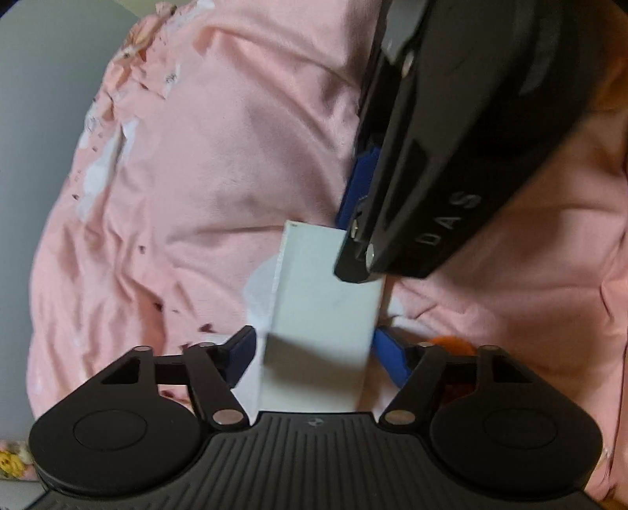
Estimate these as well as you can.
Prompt: From the camera's point of view, is the point at (353, 407) more than 30 cm away?
Response: No.

Prompt: which of the point at (77, 358) and the point at (377, 121) does the camera see from farther away
Response: The point at (77, 358).

Prompt: The point at (156, 64): more than 20 cm from the lens or not?
Response: Yes.

Prompt: quick q: the point at (171, 66) under 20 cm from the cam?
Response: No.

Prompt: Is the separation between the point at (197, 480) and the camera under 1.6 cm?
Response: No.

Prompt: Depth estimate for the point at (438, 422), please. [centimetres]
Response: 5.4 cm.

